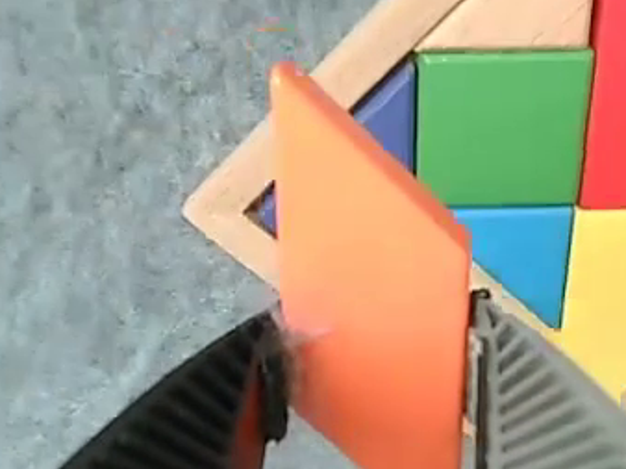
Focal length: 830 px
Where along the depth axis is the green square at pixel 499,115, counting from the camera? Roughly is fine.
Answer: ~17 centimetres
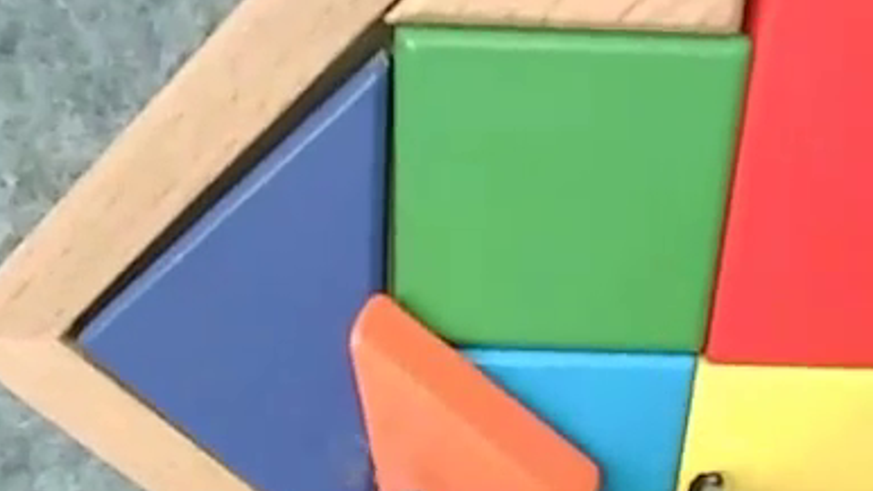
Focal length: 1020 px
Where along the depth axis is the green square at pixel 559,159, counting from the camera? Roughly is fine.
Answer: ~11 centimetres
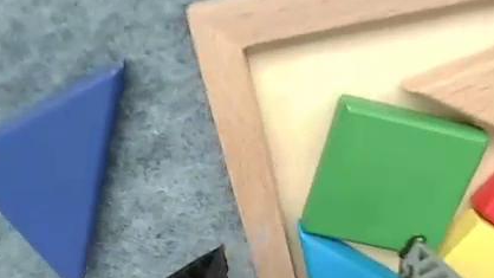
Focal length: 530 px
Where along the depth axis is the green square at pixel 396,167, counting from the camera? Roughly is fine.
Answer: ~12 centimetres
